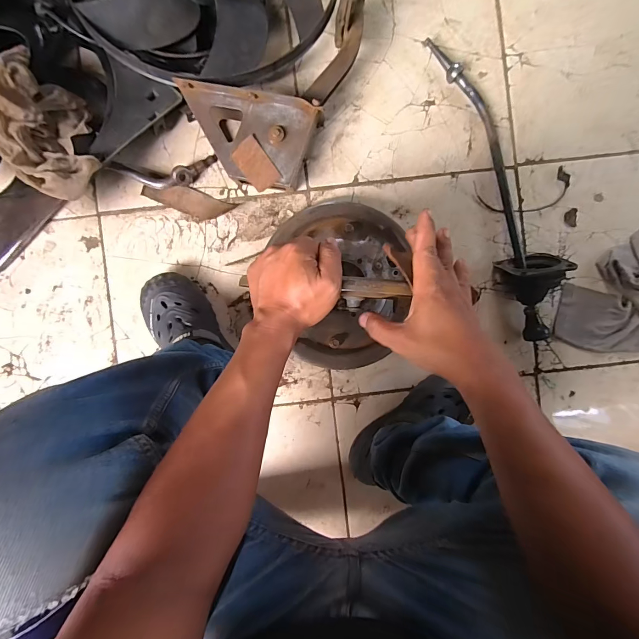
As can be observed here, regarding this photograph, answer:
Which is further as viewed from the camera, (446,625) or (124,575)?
(446,625)

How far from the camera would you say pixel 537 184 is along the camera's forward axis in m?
0.651

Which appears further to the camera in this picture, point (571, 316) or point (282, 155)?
point (571, 316)

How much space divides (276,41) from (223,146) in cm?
23.1

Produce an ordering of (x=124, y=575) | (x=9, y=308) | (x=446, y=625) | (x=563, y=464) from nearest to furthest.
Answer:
(x=124, y=575), (x=563, y=464), (x=446, y=625), (x=9, y=308)

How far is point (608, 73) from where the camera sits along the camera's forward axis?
0.641 metres

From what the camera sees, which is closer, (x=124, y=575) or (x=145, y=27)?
(x=124, y=575)

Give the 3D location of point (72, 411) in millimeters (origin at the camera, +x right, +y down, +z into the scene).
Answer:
(-197, 74, 275)

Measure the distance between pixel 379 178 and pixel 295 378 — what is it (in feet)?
1.356

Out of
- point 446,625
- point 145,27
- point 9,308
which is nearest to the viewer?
point 446,625

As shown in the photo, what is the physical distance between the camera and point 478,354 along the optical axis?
11.35 inches

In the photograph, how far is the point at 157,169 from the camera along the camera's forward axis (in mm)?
632

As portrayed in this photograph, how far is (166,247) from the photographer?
65.4 centimetres

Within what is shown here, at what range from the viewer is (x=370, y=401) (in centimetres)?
66.5

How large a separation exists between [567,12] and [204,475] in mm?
947

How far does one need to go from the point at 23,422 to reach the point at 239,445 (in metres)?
0.155

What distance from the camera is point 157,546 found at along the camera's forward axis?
0.222 metres

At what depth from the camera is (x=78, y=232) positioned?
64.4 centimetres

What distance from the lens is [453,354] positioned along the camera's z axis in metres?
0.295

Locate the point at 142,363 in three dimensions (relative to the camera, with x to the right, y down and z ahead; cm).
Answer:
(-21.1, 5.3, 41.0)

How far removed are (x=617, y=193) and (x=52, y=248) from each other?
1070 millimetres

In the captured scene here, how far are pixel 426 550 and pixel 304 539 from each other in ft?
0.398

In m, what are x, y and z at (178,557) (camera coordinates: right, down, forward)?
(-0.091, 0.154, 0.223)
